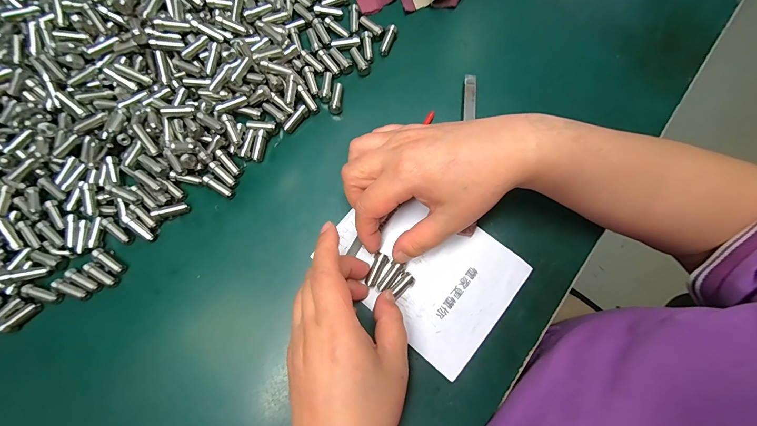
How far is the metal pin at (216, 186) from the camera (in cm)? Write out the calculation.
Opposite edges: (202, 176), (232, 196)
Actual span ~ 3.1 cm
Span in the image = sqrt((232 - 202)**2 + (196 - 176)**2) = 36 px
Focal length ~ 330 px
Distance from the camera = focal length * actual span / span in the image = 330 * 3.1 / 36 = 28.4 cm
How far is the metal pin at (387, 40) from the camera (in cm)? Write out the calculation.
Opposite edges: (393, 24), (383, 56)
Actual span ~ 3.1 cm
Span in the image = sqrt((393 - 383)**2 + (56 - 24)**2) = 34 px
Distance from the camera = focal length * actual span / span in the image = 330 * 3.1 / 34 = 30.1 cm
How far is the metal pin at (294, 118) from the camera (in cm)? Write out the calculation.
Opposite edges: (306, 107), (285, 131)
Actual span ~ 2.8 cm
Span in the image = sqrt((306 - 285)**2 + (131 - 107)**2) = 32 px
Distance from the camera = focal length * actual span / span in the image = 330 * 2.8 / 32 = 28.9 cm
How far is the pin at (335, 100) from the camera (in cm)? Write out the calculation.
Opposite edges: (336, 82), (334, 114)
Actual span ~ 2.9 cm
Span in the image = sqrt((336 - 334)**2 + (114 - 82)**2) = 32 px
Distance from the camera = focal length * actual span / span in the image = 330 * 2.9 / 32 = 29.9 cm
